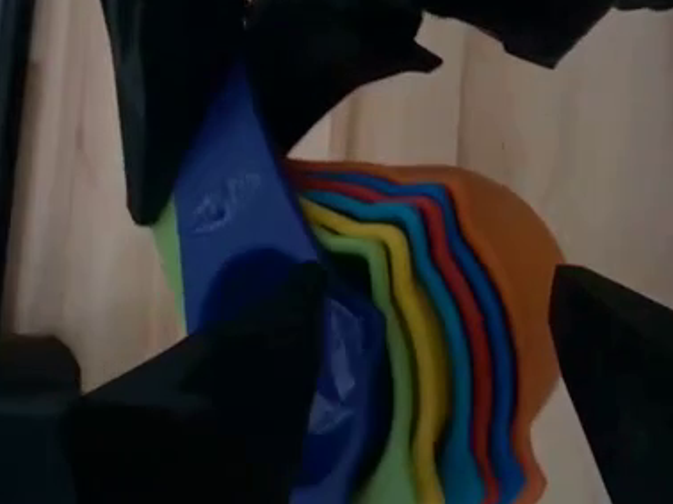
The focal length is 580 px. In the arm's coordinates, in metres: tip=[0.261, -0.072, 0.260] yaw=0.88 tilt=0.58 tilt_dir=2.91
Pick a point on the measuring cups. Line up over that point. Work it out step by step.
Measuring cups: pixel (406, 308)
Where the gripper would land: (445, 291)
Gap right in the picture ~ -0.004 m
Gap up in the picture ~ -0.002 m
Picture right, in the arm's axes = (cos(yaw), sin(yaw)) = (cos(0.88), sin(0.88)) = (0.637, 0.771)
Picture up, in the arm's axes = (-sin(yaw), cos(yaw)) = (-0.771, 0.637)
Move = gap right * picture right + gap up * picture up = -0.004 * (0.637, 0.771) + (-0.002) * (-0.771, 0.637) = (-0.001, -0.004) m
New position = tip + move = (0.261, -0.072) + (-0.001, -0.004) = (0.260, -0.076) m
Distance to move = sqrt((-0.001)**2 + (-0.004)**2) = 0.004 m
Lined up before the move (within 0.02 m)? 0.004 < 0.02, so yes
